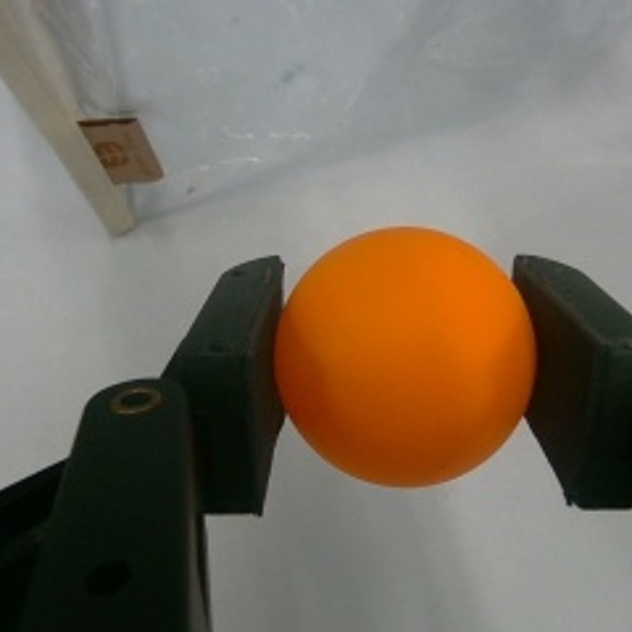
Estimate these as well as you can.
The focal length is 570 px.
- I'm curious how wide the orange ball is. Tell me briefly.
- Just about 4.1 centimetres.
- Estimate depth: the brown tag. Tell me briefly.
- 17.8 centimetres from the camera.
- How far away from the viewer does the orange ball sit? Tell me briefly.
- It's about 8.4 centimetres away.
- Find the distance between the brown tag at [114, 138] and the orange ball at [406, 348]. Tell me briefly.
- About 13.9 centimetres.
